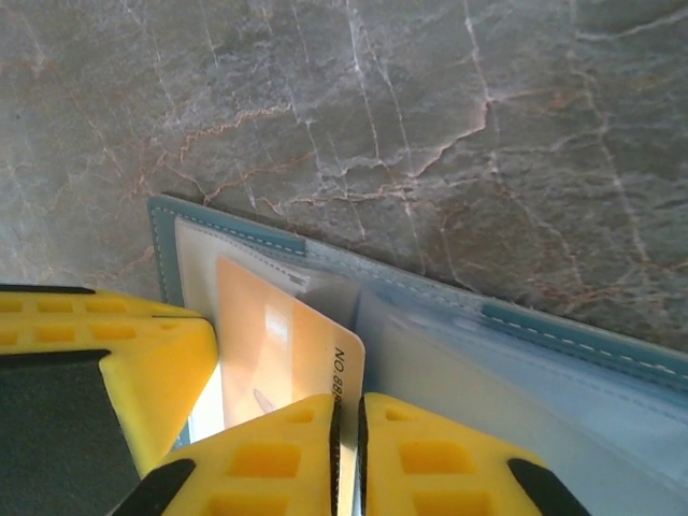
The distance from the camera to the tan card at pixel 274,333 is 10.6 cm.
The distance between the camera and the spot at pixel 231,153 comes out to 10.5 cm.
From the camera's viewpoint, the farther of the spot at pixel 373,106 and the spot at pixel 139,55 is the spot at pixel 139,55.
